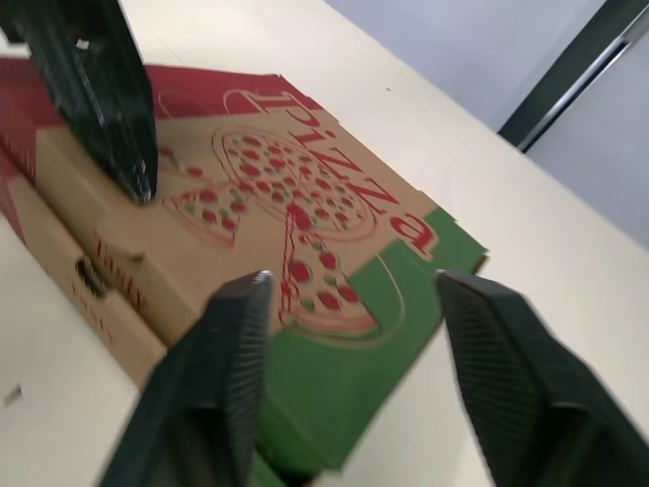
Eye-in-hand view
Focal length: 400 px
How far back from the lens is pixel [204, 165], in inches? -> 7.1in from the camera.
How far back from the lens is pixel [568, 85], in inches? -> 24.9in from the camera.
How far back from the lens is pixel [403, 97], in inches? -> 18.2in from the camera.
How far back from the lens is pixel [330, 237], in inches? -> 7.6in from the camera.
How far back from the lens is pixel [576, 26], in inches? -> 24.5in from the camera.
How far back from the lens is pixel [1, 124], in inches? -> 6.1in from the camera.
